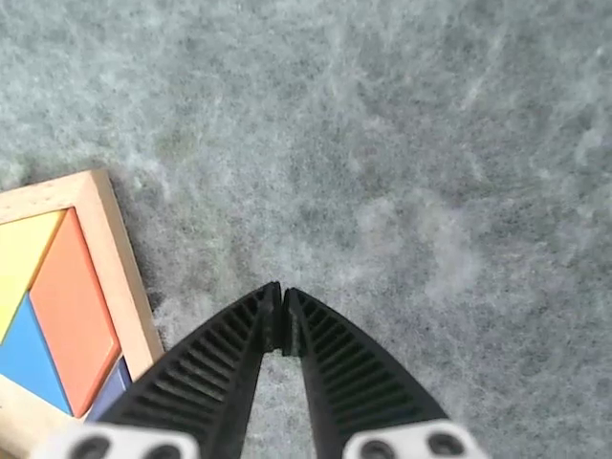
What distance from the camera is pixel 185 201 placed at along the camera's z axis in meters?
0.144

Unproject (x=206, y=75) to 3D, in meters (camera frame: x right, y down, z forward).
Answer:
(-0.034, -0.049, 0.136)

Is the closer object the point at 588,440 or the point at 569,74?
the point at 569,74

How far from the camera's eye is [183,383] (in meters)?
0.090

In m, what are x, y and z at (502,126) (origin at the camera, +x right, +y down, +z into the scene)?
(0.057, -0.031, 0.131)

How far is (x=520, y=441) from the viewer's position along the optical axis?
5.86 inches

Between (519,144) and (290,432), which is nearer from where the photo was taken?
(519,144)

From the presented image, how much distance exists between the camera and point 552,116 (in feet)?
0.422

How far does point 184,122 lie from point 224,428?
0.095m

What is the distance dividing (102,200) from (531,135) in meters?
0.134

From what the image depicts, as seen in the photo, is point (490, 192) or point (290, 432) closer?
point (490, 192)

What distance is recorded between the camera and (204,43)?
13.4 centimetres

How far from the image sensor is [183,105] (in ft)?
0.453

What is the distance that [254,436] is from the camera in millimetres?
158

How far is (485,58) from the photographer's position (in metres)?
0.127

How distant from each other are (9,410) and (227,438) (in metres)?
0.133

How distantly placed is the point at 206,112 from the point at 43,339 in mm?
96

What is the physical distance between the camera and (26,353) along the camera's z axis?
14.9cm

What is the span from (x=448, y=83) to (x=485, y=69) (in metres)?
0.011

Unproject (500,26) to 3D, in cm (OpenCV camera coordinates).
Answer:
(5.4, -5.9, 12.5)
